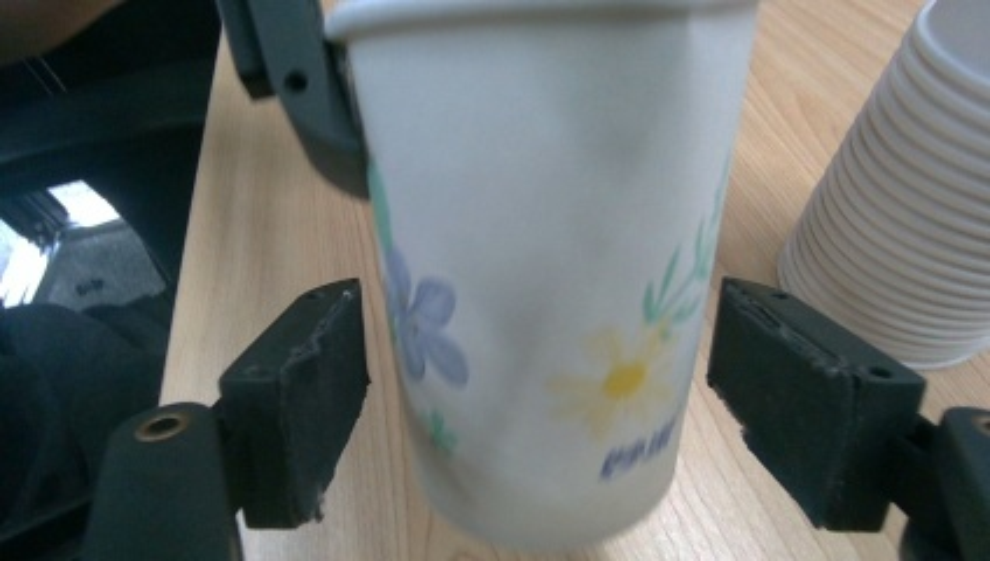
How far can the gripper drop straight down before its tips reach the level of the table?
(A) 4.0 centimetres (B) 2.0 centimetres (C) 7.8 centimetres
C
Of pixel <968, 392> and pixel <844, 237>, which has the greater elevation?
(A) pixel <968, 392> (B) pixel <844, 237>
B
